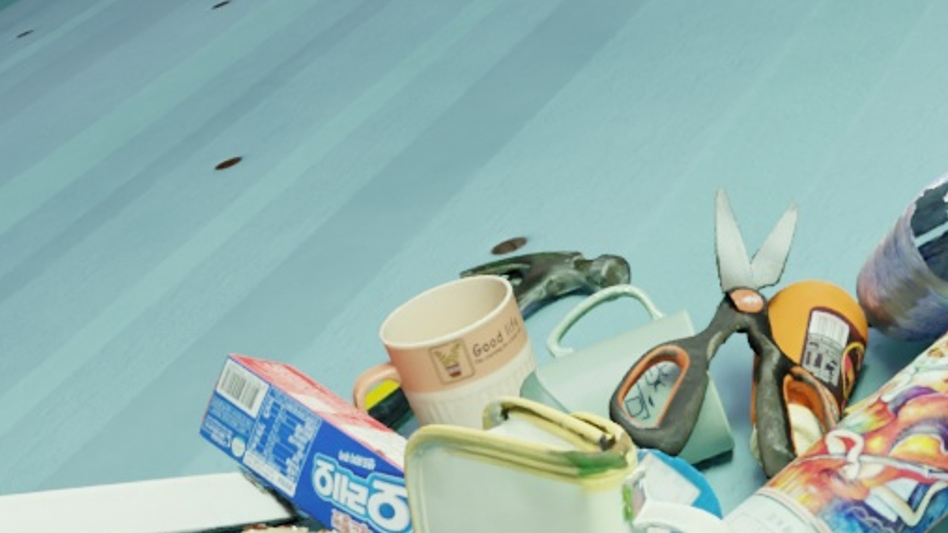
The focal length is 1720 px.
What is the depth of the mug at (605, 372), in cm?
98.3
